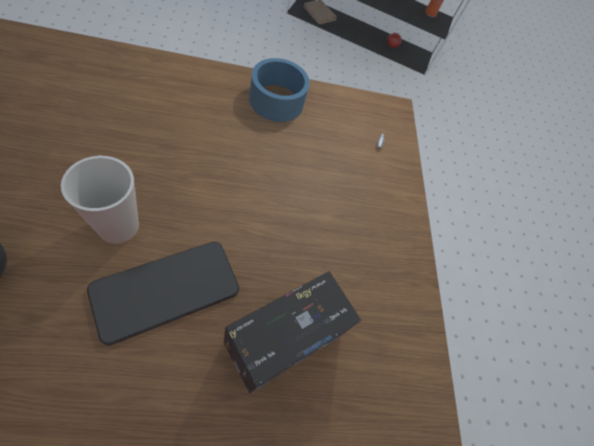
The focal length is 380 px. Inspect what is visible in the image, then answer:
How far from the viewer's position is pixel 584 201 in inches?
62.78

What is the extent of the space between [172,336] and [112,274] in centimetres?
10.1

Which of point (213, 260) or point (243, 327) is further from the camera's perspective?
point (213, 260)

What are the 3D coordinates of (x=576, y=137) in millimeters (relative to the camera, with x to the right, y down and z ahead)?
(1337, -410, 1797)

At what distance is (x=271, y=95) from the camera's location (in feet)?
1.857

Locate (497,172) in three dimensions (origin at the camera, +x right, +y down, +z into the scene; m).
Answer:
(0.837, -0.212, 1.574)

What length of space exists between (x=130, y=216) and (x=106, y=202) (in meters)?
0.059

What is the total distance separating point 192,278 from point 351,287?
0.202m

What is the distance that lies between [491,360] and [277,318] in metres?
1.059

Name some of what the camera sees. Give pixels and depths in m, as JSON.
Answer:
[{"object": "phone", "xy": [161, 292], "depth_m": 0.435}, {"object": "cup", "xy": [103, 190], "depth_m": 0.442}, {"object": "box", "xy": [289, 330], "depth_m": 0.376}]

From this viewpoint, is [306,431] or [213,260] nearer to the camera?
[306,431]

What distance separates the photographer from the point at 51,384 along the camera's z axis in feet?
1.244

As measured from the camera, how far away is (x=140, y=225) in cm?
47.8

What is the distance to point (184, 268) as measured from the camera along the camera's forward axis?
0.454 meters

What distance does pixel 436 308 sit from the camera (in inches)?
19.84

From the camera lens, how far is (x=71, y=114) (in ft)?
1.763

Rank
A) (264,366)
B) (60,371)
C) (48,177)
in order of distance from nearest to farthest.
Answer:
(264,366) < (60,371) < (48,177)

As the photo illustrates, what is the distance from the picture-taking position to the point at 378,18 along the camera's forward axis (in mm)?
1947
